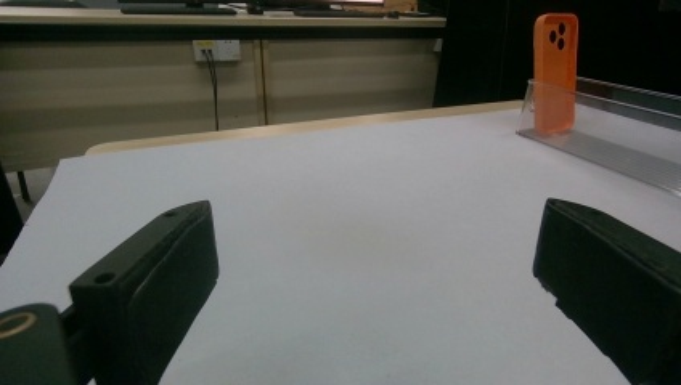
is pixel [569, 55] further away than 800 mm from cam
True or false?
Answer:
False.
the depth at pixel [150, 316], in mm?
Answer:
65 mm.
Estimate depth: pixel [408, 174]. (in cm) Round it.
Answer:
37 cm.
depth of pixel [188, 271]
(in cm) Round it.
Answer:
8 cm.
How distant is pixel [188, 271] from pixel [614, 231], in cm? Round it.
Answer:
9 cm.
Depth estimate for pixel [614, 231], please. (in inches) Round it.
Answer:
3 in.
